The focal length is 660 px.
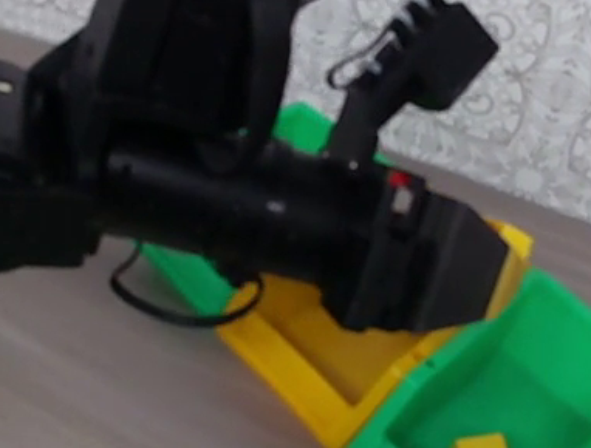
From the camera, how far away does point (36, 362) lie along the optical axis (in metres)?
0.42

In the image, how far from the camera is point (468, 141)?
2.079 ft

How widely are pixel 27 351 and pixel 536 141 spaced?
494 millimetres

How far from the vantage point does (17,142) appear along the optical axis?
0.20 meters

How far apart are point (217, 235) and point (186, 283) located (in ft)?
0.65

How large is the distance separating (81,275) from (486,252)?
12.91 inches

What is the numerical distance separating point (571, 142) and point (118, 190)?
0.49 metres

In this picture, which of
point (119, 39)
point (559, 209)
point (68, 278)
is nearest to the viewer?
point (119, 39)

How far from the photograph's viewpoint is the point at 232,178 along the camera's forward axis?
0.25m

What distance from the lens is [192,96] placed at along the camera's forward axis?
21.3cm

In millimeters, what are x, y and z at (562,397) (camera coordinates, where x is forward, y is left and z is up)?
(432, -195, -129)

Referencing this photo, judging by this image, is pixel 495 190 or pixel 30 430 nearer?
pixel 30 430

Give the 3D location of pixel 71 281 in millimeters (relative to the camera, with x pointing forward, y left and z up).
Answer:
(478, 173, -45)

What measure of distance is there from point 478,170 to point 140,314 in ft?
1.23

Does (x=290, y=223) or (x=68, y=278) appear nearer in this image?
(x=290, y=223)

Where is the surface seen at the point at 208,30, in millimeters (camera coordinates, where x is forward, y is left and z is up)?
(200, 28, 62)

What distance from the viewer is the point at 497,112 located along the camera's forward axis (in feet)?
1.98

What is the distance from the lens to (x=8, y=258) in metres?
0.22

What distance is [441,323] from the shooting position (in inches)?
10.84

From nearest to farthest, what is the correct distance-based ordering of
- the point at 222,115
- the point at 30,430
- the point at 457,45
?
the point at 222,115, the point at 457,45, the point at 30,430

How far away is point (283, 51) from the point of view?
0.21 meters

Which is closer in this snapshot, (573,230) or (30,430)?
(30,430)

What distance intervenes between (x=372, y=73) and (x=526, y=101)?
14.14 inches
